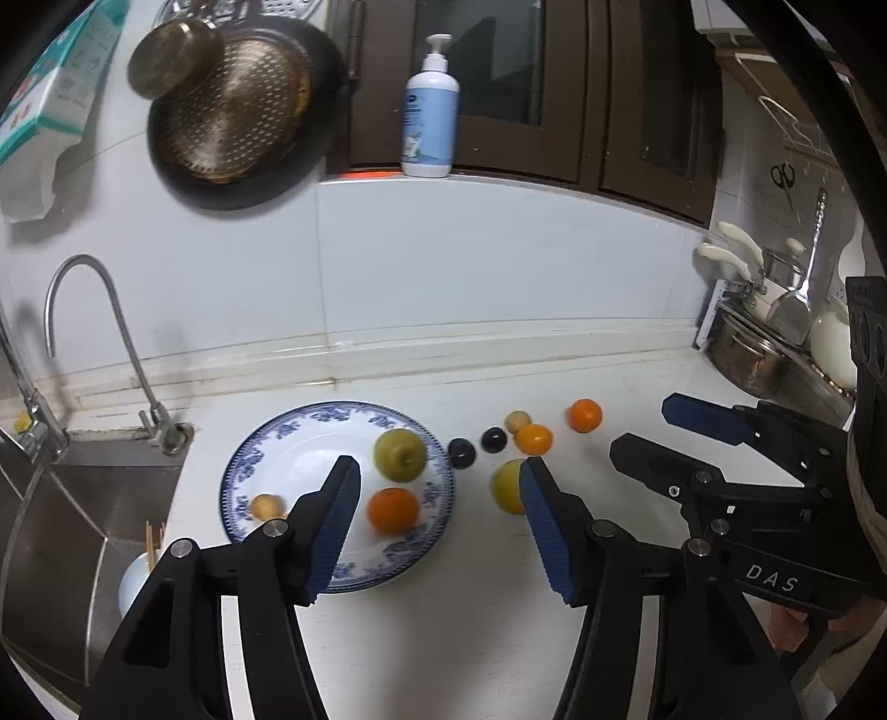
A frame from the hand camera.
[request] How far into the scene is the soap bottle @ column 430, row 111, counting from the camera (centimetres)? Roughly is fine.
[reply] 29
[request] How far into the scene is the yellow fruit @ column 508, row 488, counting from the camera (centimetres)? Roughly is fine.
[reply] 27
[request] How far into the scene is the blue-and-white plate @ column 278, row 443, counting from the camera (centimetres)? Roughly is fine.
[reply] 32
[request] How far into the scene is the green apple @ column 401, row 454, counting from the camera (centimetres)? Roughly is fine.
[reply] 29
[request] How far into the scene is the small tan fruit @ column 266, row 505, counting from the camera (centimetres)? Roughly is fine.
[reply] 25
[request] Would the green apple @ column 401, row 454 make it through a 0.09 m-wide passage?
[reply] Yes.
